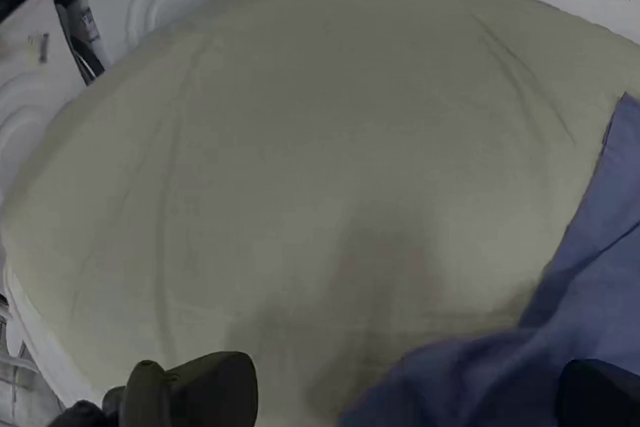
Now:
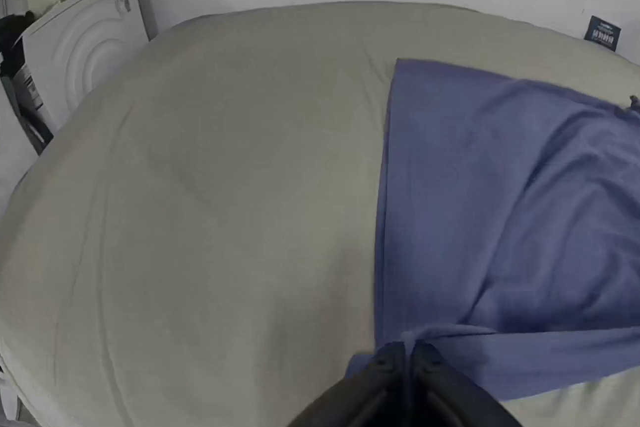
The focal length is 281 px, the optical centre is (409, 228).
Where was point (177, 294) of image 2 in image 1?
[299, 230]
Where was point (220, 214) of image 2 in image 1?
[363, 140]
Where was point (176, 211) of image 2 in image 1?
[293, 131]
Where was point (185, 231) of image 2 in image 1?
[309, 154]
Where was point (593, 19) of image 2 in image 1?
out of view
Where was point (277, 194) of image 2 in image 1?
[439, 131]
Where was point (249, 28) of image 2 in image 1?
out of view
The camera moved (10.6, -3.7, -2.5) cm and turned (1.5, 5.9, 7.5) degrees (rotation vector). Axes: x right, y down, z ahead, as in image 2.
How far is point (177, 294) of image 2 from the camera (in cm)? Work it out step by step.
In image 1: (299, 230)
Lens distortion: too large to triangulate
Depth ≈ 16.8 cm
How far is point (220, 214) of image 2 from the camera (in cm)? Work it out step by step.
In image 1: (363, 140)
Lens distortion: too large to triangulate
Depth ≈ 20.9 cm
